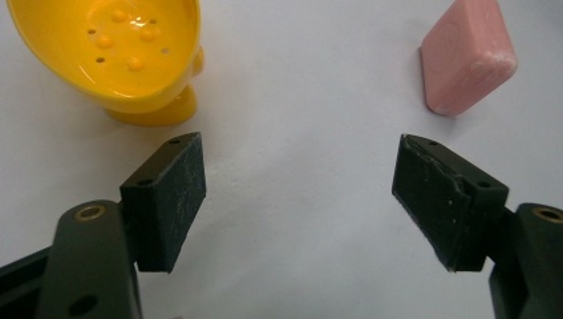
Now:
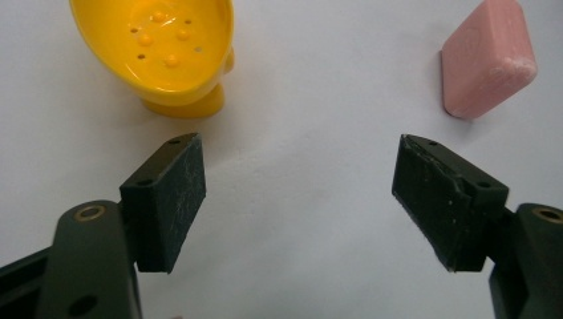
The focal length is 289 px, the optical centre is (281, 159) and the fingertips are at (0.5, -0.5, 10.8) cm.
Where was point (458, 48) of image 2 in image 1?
[438, 44]
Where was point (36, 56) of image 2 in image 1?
out of view
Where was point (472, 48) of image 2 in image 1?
[451, 43]
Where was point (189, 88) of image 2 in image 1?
[153, 92]
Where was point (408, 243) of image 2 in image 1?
[401, 246]
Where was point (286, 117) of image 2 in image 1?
[264, 121]
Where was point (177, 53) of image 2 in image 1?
[141, 56]
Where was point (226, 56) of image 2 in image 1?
[193, 56]
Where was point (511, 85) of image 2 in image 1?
[493, 80]
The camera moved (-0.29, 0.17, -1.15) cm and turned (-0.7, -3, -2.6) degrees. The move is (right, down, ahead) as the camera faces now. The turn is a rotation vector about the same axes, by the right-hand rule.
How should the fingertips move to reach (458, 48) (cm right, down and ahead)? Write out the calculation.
Match in image 1: (438, 44)
Lens distortion: small
Corrected for the turn = (438, 44) rotated by (0.7, 3, 2.6) degrees = (464, 44)
Disparity in x = 464 − 458 = 6 px, too small to triangulate
Depth by eye ≈ 21.8 cm
Right of the camera ≈ 13.5 cm
Down from the camera ≈ -8.5 cm
From the fingertips = (right, down, depth) − fingertips = (13.5, -8.5, 21.8) − (0.5, -0.5, 10.8) = (13.0, -8.0, 11.0) cm
Between the fingers? no
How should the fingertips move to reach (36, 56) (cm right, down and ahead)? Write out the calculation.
Match in image 1: out of view, so can't triangulate
Depth by eye ≈ 17.1 cm
Right of the camera ≈ -14.7 cm
Down from the camera ≈ -6.2 cm
From the fingertips = (right, down, depth) − fingertips = (-14.7, -6.2, 17.1) − (0.5, -0.5, 10.8) = (-15.2, -5.7, 6.3) cm
Between the fingers? no
